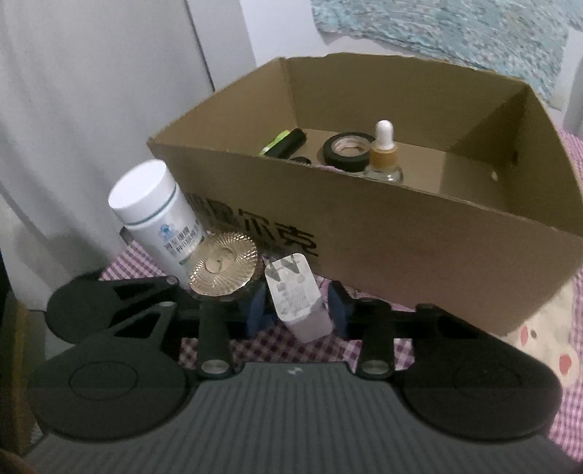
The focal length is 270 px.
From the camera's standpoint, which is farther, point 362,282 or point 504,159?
point 504,159

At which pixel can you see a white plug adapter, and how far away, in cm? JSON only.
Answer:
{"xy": [295, 303], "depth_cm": 12.3}

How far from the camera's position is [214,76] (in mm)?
1034

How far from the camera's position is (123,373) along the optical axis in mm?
46

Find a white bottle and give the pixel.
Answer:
[153, 215]

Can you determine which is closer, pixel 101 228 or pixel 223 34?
pixel 223 34

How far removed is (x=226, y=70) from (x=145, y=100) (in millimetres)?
365

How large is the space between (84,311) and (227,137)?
0.814ft

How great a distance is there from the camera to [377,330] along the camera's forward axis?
0.07 metres

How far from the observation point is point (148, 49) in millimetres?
817

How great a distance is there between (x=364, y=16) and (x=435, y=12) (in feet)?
1.15

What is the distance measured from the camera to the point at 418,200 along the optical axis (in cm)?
9.8

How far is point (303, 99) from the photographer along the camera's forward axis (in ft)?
1.10

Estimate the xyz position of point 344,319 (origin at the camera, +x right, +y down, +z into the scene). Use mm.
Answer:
(18, 33, 90)

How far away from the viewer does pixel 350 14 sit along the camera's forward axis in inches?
40.26

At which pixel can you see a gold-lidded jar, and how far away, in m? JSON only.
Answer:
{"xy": [224, 268], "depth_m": 0.175}

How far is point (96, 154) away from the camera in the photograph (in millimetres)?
854

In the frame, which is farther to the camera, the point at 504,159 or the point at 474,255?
the point at 504,159

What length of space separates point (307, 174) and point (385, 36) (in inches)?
52.33

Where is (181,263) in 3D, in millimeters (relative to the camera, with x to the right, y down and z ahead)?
(-83, 29, 186)
